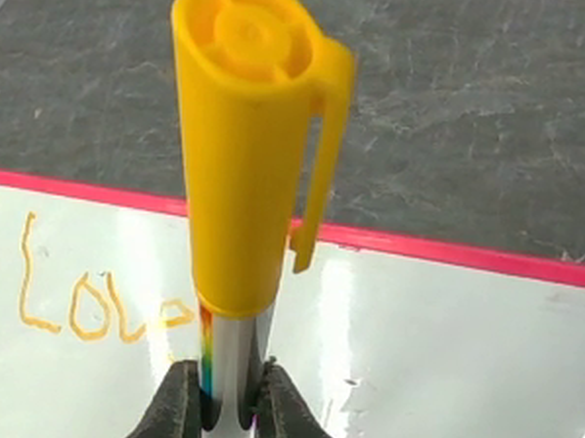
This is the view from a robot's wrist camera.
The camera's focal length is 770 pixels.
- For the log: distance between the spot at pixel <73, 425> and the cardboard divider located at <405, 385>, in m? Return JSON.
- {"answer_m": null}
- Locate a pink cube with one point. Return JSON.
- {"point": null}
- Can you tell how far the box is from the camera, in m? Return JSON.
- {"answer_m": null}
